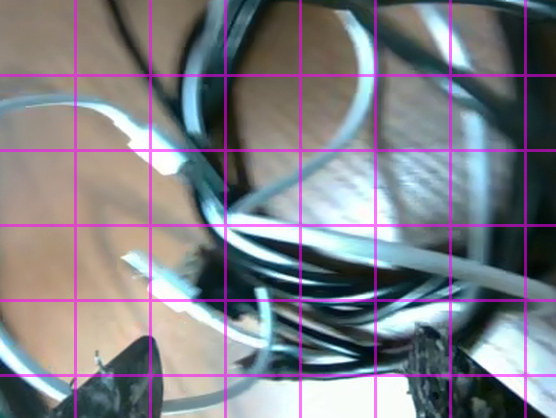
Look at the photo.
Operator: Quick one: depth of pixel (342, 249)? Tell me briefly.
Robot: Depth: 11.8cm.
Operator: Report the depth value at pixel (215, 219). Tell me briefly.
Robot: Approximately 14.8cm.
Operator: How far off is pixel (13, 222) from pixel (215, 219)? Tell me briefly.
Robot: roughly 19.6cm
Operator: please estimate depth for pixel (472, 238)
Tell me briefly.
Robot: Maybe 10.8cm.
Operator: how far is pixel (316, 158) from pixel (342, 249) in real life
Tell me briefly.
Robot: Approximately 2.8cm.
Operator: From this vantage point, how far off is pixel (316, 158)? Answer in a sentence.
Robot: It's roughly 13.1cm from the lens.
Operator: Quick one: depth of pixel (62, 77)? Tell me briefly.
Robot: Roughly 21.7cm from the viewpoint.
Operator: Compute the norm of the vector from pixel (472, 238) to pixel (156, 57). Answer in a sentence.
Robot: That's roughly 12.6cm.
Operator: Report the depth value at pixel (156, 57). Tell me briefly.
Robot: 17.1cm, roughly.
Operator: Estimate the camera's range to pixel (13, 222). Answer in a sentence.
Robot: It's roughly 28.3cm from the lens.
